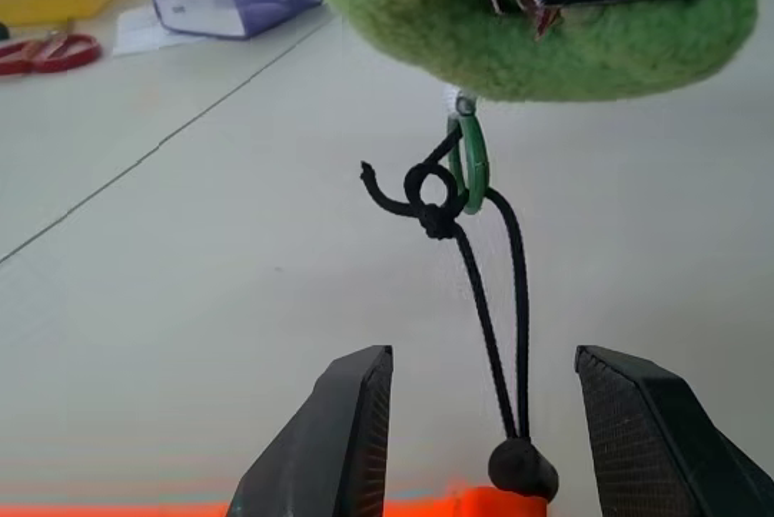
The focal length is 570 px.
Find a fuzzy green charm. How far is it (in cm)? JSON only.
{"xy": [438, 25], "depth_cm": 7.6}
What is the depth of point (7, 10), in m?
0.504
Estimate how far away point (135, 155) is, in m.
0.291
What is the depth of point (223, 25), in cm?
43.6
